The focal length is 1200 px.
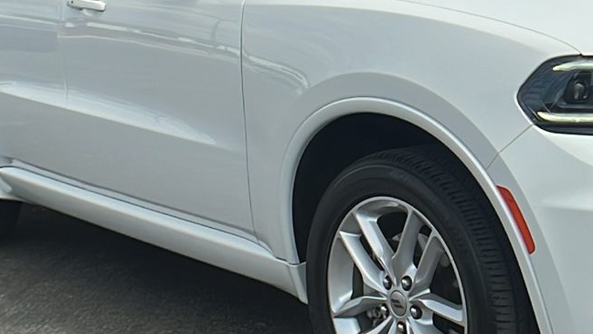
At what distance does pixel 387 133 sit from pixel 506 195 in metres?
0.70

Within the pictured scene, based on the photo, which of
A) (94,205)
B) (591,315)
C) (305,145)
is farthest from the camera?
(94,205)

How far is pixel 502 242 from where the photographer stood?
9.66ft

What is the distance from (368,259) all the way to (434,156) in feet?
1.32

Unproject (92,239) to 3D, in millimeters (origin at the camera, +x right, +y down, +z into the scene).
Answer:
(-953, 342, 5825)

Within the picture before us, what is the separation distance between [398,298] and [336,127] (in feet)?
1.78

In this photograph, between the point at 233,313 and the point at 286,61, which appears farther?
the point at 233,313

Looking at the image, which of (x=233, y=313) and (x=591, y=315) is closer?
(x=591, y=315)

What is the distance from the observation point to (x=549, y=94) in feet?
9.07

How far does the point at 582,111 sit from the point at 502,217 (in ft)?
1.07

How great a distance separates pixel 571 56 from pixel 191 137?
1543mm

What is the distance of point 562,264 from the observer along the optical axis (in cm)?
276

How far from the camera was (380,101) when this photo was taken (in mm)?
3160

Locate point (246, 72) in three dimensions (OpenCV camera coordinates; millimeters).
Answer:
(-148, -282, 3647)

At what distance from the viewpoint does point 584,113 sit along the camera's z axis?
274 cm

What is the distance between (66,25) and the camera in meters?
4.53

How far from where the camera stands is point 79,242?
5.76 meters

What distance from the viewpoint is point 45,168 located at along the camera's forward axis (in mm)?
4883

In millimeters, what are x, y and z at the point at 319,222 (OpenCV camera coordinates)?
(66, 158, 3419)

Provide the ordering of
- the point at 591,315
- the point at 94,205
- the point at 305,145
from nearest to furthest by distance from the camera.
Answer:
the point at 591,315
the point at 305,145
the point at 94,205

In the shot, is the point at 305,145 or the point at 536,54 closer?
the point at 536,54

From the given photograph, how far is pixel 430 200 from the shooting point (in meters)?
3.02

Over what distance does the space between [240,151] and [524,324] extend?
1172 millimetres
